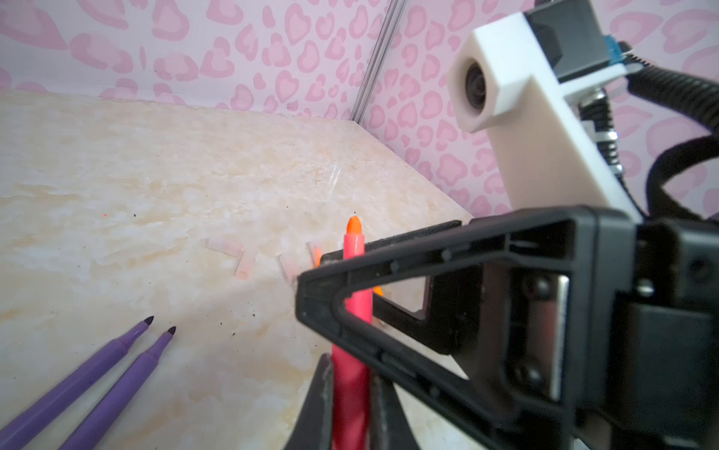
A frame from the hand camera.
| point [564, 288] distance to camera | 62 millimeters |
| point [418, 245] distance to camera | 74 millimeters |
| depth at point [336, 344] | 78 millimeters |
| camera-to-point [363, 333] distance | 77 millimeters |
